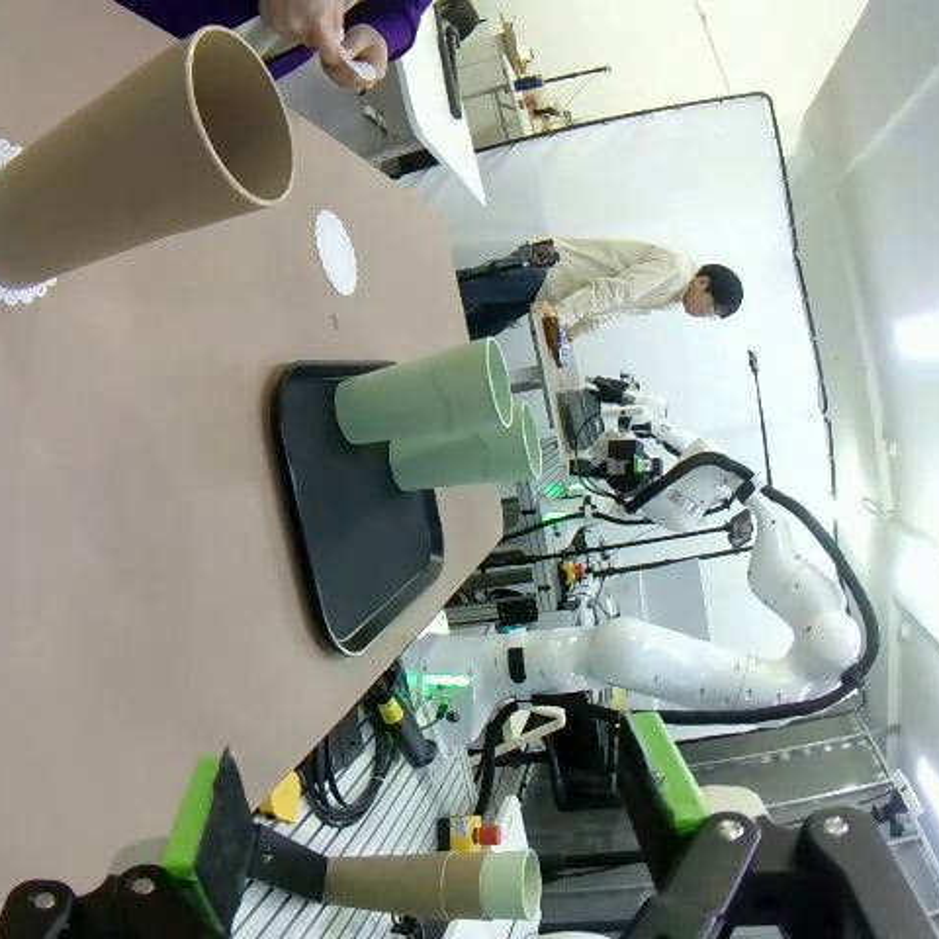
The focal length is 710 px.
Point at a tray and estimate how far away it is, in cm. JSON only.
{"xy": [366, 536], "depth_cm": 70.0}
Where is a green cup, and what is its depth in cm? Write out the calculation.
Position in the image: (454, 390)
Edge pixels: (336, 401), (509, 381)
Size in the image = √((509 − 336)² + (401 − 381)²) = 174 px
Real size ≈ 16.5 cm
Distance from the camera = focal length × real size / size in the image = 710 × 16.5 / 174 = 67.3 cm
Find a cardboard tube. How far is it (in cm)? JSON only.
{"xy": [180, 147], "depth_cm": 23.1}
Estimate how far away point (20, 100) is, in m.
0.313
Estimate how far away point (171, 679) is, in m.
0.391
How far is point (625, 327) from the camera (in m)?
3.475
